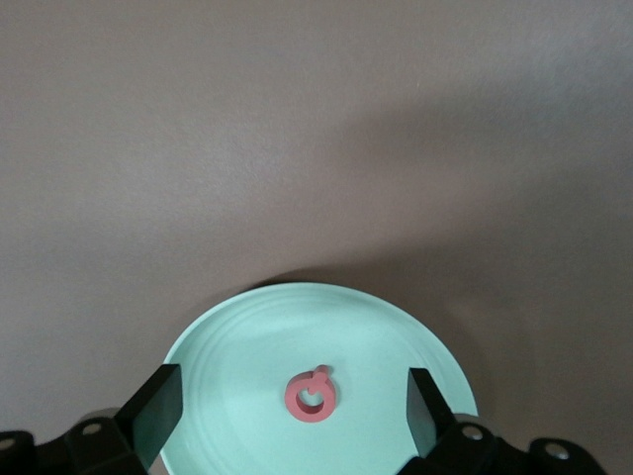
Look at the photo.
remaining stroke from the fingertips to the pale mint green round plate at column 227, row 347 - 0.08 meters
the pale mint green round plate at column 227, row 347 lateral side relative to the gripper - left
